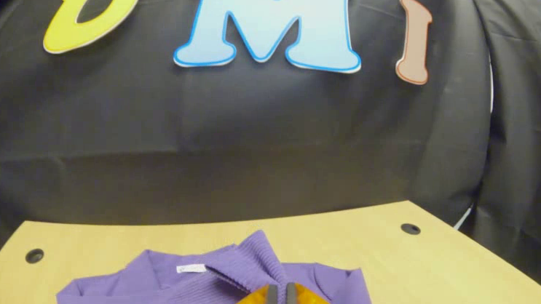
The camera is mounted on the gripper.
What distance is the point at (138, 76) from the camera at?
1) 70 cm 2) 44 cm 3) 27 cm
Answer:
2) 44 cm
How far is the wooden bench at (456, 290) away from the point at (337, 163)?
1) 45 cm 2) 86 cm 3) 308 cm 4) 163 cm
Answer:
1) 45 cm
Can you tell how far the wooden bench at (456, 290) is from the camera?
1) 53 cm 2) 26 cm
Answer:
2) 26 cm
